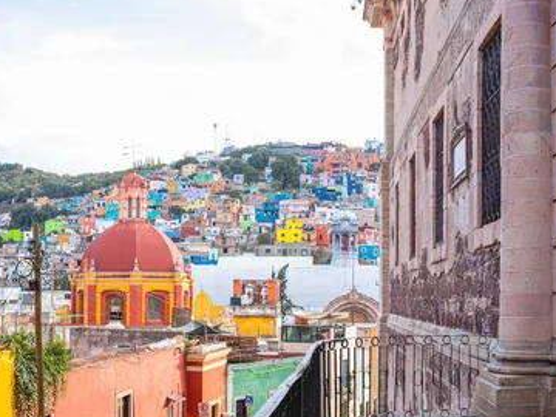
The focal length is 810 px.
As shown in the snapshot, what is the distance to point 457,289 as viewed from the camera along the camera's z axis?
31.0ft

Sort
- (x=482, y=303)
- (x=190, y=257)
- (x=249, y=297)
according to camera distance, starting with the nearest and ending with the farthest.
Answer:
(x=482, y=303) < (x=249, y=297) < (x=190, y=257)

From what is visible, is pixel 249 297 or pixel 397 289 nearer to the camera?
pixel 397 289

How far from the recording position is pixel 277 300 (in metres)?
48.1

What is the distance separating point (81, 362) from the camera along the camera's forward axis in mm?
17551

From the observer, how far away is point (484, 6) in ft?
26.9

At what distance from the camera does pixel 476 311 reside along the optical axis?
8.32 metres

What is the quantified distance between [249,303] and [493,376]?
4332cm

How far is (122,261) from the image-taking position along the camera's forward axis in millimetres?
43549

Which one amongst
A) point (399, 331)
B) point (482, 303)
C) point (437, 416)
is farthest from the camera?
point (399, 331)

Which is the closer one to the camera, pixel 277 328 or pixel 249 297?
pixel 277 328

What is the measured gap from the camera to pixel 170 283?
4324 centimetres

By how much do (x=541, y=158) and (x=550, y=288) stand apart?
0.94 m

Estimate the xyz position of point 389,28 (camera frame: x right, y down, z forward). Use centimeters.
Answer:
(271, -435, 1965)

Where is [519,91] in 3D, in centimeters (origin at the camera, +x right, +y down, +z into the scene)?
(178, -86, 591)

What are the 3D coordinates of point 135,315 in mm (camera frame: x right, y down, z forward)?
(-7511, 5663, 43242)

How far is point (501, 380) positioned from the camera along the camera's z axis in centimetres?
573

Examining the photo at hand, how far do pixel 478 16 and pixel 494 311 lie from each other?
126 inches

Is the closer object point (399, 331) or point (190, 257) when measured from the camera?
point (399, 331)

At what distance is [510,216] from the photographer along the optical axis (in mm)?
5844

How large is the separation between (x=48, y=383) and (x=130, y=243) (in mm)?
28634

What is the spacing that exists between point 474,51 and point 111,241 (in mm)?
37402

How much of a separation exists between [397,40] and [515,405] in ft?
44.3
